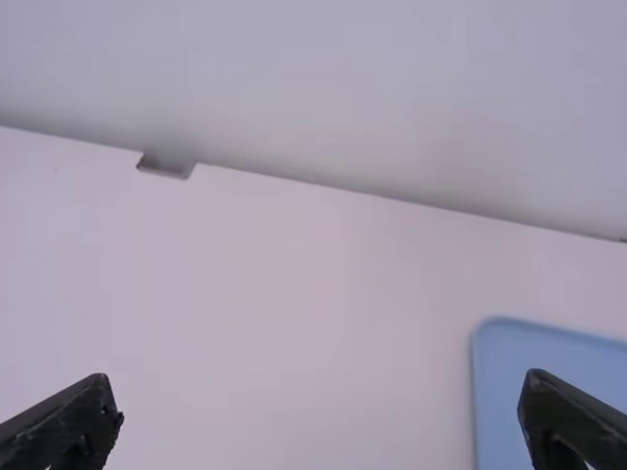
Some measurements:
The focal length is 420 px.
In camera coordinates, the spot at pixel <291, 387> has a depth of 350 mm.
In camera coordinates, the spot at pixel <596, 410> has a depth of 71 mm.
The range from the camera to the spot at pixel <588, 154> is 437 mm.
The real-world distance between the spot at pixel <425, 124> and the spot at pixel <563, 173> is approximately 168 mm.
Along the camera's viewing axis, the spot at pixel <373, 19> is 375 mm out.
